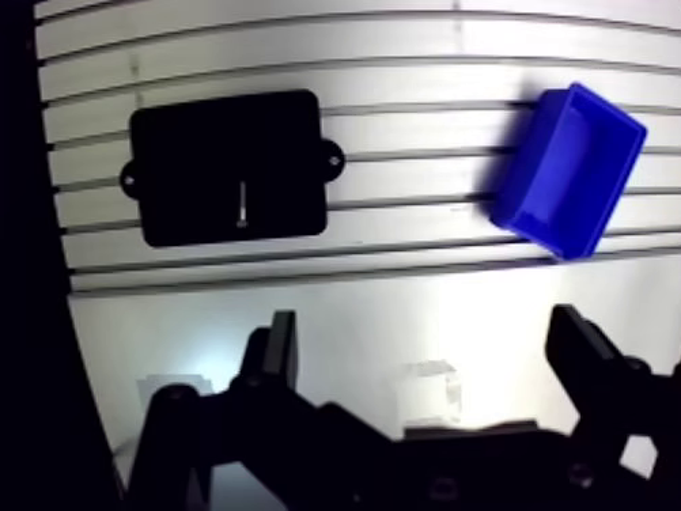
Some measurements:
point <431, 99> camera range (cm): 52.3
distance camera to the black tray (cm): 51.6
